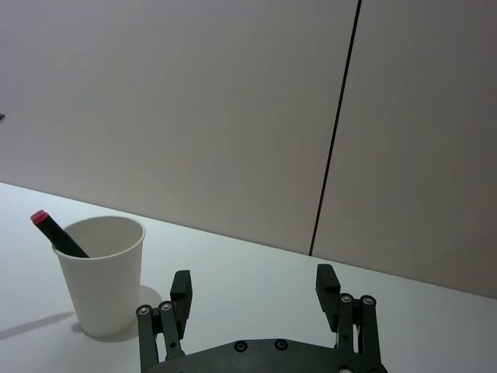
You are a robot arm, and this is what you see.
Please, the length of the pen holder?
12.9 centimetres

How far away does the pen holder sit from the point where this was shot?
28.6 centimetres

